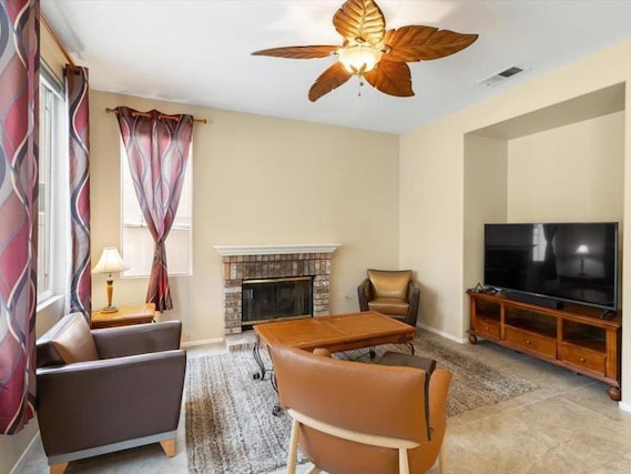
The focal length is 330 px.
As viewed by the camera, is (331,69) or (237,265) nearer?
(331,69)

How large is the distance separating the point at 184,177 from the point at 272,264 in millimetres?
1472

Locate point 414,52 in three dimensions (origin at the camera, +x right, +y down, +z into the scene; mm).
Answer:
(625, -1164, 2102)

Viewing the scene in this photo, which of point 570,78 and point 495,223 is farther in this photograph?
point 495,223

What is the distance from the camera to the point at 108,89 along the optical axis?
3570 mm

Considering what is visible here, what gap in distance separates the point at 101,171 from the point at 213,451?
3.05 meters

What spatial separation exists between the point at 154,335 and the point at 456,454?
2.27 metres

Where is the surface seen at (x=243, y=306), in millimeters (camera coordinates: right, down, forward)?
(-901, 876, 4202)

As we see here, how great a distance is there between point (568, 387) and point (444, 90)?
3074mm

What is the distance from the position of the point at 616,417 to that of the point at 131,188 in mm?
4881

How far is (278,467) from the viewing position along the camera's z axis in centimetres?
196

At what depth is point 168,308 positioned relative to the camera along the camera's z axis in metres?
3.77

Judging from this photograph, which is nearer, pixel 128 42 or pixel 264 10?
pixel 264 10

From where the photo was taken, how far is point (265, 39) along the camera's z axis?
103 inches

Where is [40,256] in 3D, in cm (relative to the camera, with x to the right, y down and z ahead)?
(-224, 16, 275)

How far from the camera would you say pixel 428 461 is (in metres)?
1.51

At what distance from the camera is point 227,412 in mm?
2552

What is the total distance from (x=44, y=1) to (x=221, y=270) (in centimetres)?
282

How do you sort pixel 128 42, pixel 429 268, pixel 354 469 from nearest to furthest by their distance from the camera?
pixel 354 469, pixel 128 42, pixel 429 268

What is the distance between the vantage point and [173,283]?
395 centimetres

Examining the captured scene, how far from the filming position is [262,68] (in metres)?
3.06

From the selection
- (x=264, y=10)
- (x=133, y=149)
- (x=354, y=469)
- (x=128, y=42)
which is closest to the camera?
(x=354, y=469)

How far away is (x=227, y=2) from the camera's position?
2.21 meters
